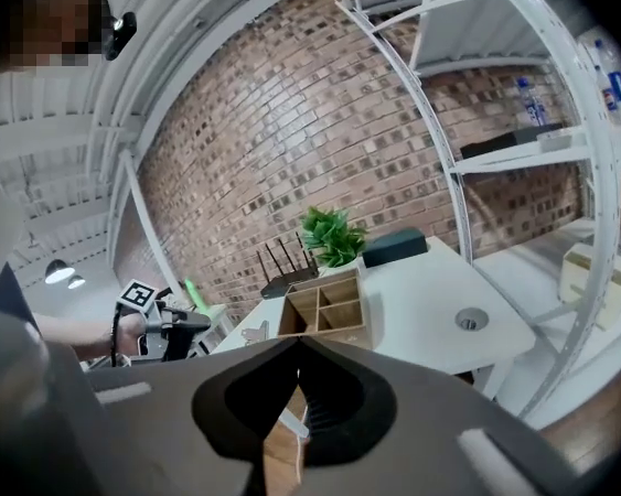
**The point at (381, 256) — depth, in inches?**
23.6 in.

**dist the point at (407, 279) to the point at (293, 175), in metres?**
0.653 m.

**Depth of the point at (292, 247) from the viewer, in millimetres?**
893 mm.

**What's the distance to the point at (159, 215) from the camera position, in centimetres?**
126.6 cm.

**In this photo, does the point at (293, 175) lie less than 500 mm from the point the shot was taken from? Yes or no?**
No.

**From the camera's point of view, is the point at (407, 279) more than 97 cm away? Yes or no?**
No.

